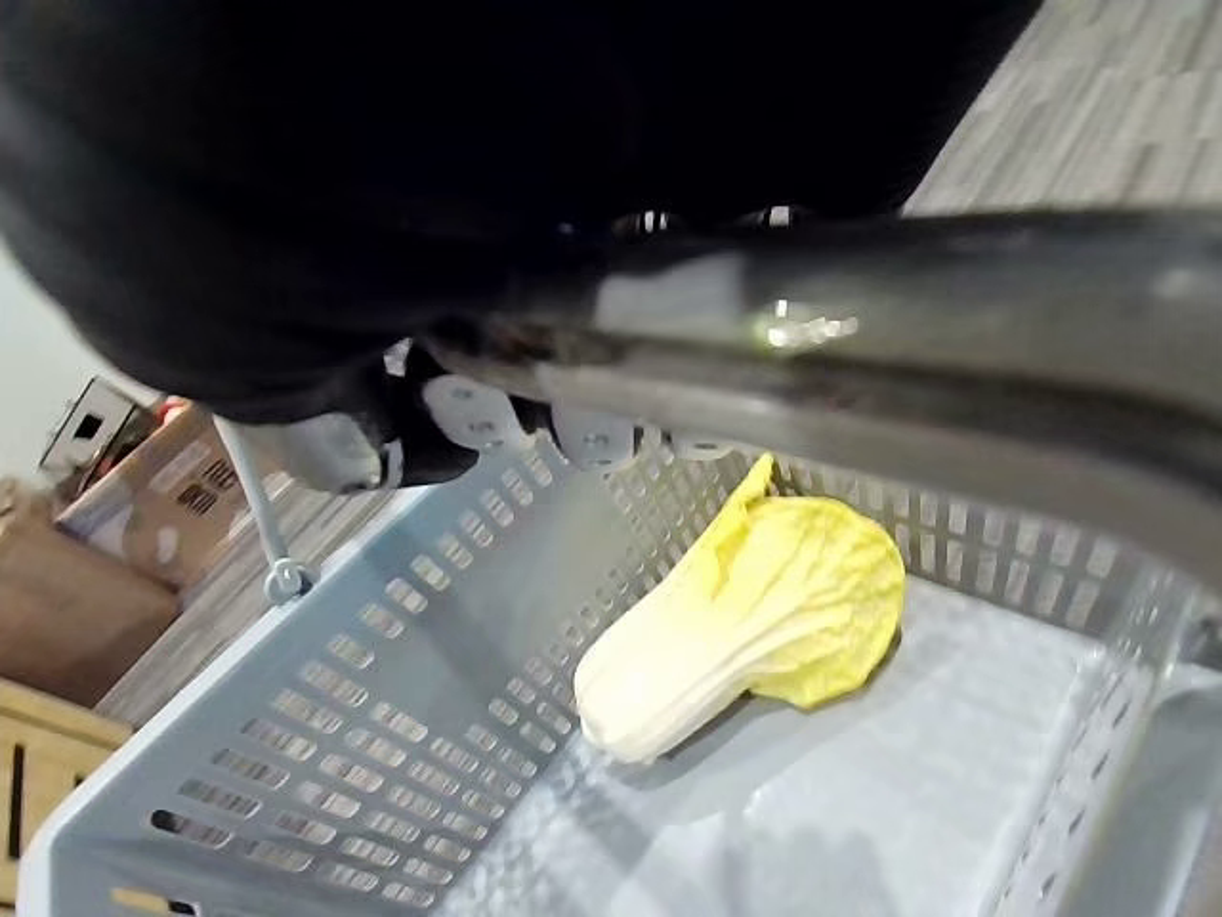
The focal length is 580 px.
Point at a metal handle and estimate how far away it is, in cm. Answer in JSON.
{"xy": [995, 308], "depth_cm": 4.1}
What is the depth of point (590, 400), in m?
0.068
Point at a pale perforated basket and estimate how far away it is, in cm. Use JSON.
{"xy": [344, 726], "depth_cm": 22.7}
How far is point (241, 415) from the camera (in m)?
0.076
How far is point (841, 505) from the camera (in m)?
0.294
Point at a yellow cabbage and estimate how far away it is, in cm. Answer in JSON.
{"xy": [745, 640], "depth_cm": 29.3}
